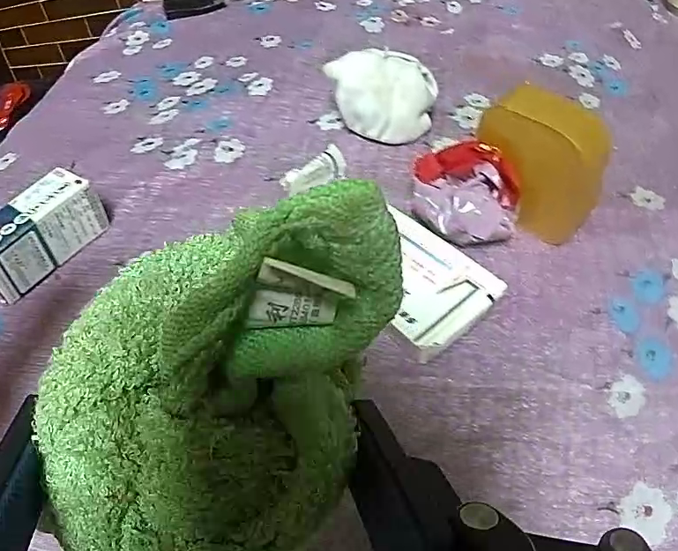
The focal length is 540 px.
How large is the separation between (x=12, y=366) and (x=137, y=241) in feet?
0.320

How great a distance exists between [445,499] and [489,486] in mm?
109

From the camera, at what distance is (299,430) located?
0.094 meters

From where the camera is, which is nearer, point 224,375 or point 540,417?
point 224,375

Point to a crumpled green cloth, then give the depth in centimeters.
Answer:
(207, 415), 9.1 centimeters

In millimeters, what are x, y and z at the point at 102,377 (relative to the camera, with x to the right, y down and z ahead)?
(-42, 19, 90)

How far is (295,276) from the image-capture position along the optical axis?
87 mm

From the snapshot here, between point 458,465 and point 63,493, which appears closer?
point 63,493

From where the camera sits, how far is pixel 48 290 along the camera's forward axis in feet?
0.851

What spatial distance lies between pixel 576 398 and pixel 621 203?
5.46 inches

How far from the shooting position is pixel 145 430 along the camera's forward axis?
8.8cm

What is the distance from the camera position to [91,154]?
0.354m

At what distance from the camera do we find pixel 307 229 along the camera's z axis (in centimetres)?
8.3

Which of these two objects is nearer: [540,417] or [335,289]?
[335,289]

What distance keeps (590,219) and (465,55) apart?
20.7cm

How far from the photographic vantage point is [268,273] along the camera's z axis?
0.086m

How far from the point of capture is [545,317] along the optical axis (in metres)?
0.234

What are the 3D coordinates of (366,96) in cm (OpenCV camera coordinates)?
(2.0, -10.7, 31.5)
